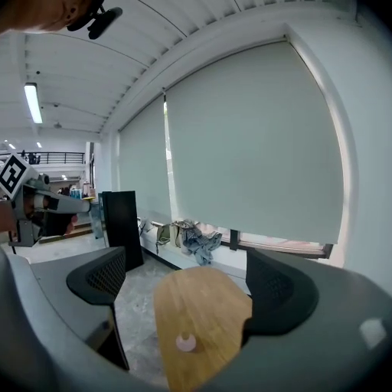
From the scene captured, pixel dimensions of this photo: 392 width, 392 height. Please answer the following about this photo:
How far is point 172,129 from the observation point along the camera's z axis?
55.05 inches

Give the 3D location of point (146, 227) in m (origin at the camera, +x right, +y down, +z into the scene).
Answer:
(-0.801, 0.528, 1.744)

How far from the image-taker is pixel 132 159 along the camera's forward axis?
2.053 metres

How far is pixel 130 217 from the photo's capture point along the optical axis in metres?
1.294

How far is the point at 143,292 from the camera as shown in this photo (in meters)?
0.958

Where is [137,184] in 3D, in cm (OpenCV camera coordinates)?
(-109.2, -22.4, 200.5)

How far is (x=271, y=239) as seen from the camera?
110.4 cm

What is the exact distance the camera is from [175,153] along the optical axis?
1.411 meters

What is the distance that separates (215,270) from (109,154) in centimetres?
318.7

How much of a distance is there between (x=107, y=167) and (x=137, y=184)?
1379 mm

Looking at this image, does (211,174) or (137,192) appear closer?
(211,174)

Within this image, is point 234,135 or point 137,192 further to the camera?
point 137,192

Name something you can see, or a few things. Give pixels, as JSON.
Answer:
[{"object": "container", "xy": [185, 343]}]

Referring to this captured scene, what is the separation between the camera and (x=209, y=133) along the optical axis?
111.8cm

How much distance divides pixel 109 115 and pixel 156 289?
3.501 meters

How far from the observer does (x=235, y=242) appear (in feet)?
3.687

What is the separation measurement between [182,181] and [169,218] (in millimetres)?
599

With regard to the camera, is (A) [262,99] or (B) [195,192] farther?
(B) [195,192]
